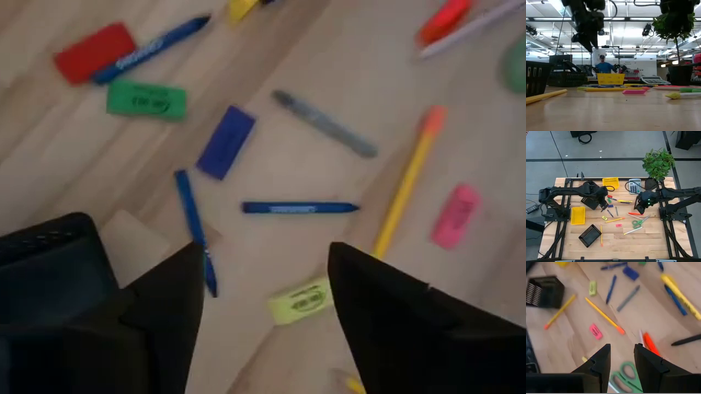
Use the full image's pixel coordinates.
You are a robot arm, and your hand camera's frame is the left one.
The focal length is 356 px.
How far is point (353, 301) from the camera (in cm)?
8.8
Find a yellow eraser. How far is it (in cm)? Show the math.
Position in the image: (300, 301)
Endpoints: (295, 287), (307, 315)
Apparent size = √((307 − 295)² + (315 − 287)²) = 30 px
Real size ≈ 2.2 cm
Depth = focal length × real size ÷ apparent size = 356 × 2.2 ÷ 30 = 26.1 cm
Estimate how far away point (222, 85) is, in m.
0.24
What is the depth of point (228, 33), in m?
0.24
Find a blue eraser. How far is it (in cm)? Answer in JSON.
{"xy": [226, 141], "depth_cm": 23.8}
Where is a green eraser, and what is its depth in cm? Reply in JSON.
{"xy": [147, 101], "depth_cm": 22.4}
